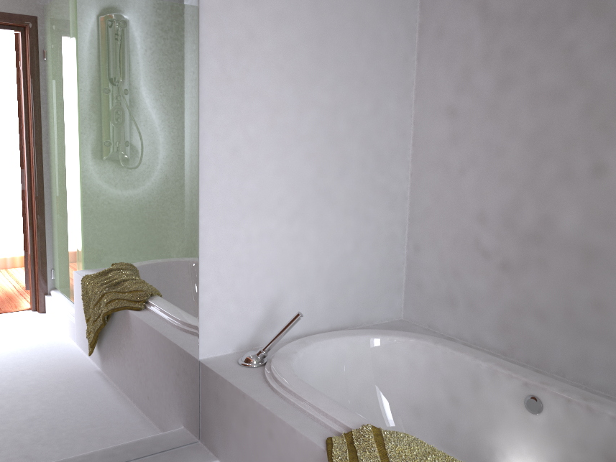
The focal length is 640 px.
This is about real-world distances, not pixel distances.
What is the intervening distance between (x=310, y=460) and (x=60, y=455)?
90 centimetres

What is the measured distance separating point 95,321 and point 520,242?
1570mm

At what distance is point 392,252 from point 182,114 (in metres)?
1.18

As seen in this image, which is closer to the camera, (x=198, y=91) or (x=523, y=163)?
(x=198, y=91)

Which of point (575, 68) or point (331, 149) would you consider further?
point (331, 149)

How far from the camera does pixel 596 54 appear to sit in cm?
213

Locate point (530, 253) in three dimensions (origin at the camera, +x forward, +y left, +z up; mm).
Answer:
(2395, -840, -87)

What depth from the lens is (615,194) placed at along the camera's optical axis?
82.8 inches

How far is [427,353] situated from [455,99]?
3.46ft

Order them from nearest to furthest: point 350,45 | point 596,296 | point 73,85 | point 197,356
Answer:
point 73,85 < point 596,296 < point 197,356 < point 350,45

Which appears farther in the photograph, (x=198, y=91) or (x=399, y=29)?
(x=399, y=29)

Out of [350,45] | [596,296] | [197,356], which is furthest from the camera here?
[350,45]

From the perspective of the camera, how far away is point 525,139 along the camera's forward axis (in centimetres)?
238

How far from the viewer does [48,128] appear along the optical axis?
198 cm

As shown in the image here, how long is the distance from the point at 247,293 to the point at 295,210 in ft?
1.25

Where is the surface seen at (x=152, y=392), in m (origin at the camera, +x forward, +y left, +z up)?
(2.30, 0.56, -0.58)

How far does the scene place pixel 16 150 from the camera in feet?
6.35

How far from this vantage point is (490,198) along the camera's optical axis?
2.53m

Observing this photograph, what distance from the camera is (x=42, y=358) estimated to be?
2066 mm

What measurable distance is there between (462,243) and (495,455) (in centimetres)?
84

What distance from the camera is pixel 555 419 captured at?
2.12 metres

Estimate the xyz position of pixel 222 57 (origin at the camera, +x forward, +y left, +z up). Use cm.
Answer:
(229, 31, 62)

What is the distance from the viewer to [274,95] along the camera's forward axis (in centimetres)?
244
